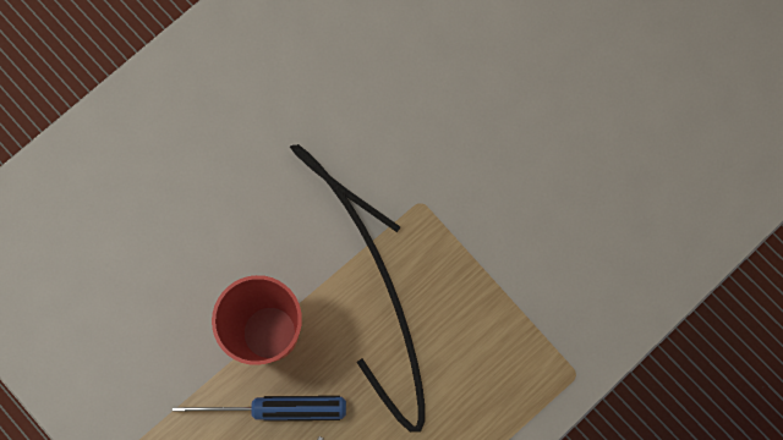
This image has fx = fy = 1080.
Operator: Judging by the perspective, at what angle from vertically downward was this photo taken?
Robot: 12°.
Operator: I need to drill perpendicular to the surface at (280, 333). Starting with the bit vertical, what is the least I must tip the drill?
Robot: 0°.
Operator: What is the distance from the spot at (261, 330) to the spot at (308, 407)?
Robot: 8.2 cm.
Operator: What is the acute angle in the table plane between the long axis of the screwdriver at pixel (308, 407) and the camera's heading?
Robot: 90°.
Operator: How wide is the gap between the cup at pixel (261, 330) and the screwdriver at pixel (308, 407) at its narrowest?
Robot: 2.9 cm.
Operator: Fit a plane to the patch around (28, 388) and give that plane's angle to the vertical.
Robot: 90°.
